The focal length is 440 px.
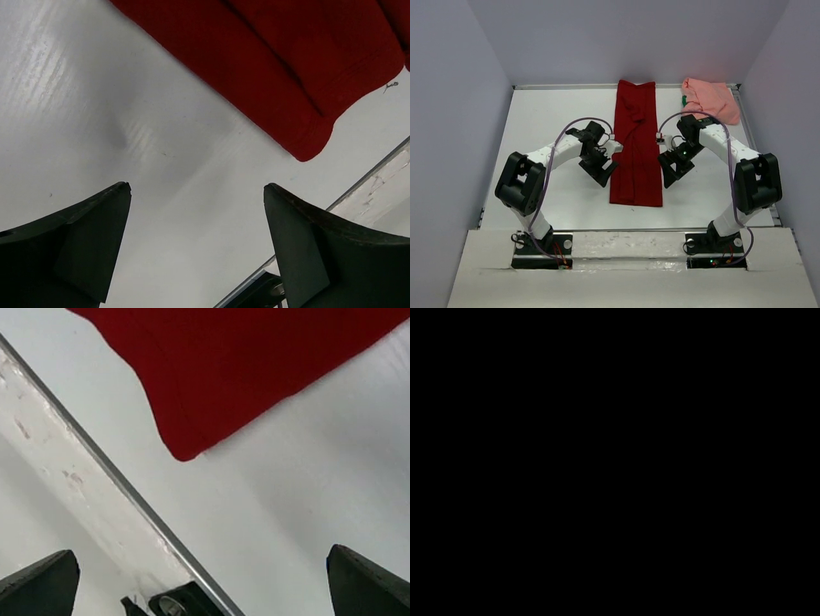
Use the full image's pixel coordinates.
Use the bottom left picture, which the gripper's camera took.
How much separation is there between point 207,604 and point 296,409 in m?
0.202

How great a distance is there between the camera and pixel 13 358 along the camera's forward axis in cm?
31.0

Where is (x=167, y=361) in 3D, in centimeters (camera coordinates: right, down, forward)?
(-1.8, -4.9, 22.1)

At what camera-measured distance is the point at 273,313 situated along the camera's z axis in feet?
0.581

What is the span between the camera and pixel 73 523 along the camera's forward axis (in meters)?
0.400

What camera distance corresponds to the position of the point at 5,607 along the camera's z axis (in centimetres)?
9.7

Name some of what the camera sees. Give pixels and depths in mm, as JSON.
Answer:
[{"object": "red shirt", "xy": [282, 320], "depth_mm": 177}]

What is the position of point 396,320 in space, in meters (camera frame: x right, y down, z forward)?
(0.068, -0.050, 0.156)

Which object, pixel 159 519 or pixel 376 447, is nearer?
pixel 376 447

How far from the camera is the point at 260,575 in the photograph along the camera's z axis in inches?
11.01

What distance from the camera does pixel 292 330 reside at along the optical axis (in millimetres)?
176

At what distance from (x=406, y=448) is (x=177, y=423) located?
110 millimetres

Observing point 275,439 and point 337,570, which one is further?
point 275,439

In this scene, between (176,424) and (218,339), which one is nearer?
(218,339)

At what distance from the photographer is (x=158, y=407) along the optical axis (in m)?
0.235

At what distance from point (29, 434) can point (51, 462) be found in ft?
0.087

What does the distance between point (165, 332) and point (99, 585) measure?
30.2 cm

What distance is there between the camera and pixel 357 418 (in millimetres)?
187
